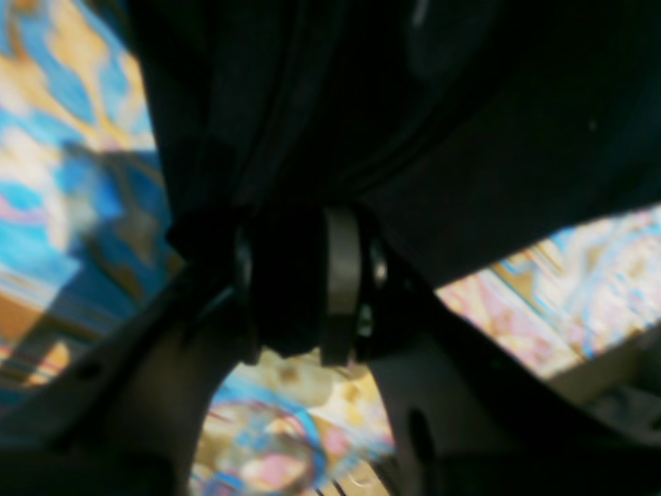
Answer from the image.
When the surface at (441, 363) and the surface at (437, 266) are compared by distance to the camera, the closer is the surface at (441, 363).
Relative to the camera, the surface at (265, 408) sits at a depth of 14.7 cm.
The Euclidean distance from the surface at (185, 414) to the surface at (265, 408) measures 7.4 cm.
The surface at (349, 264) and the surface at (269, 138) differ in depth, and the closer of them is the surface at (349, 264).
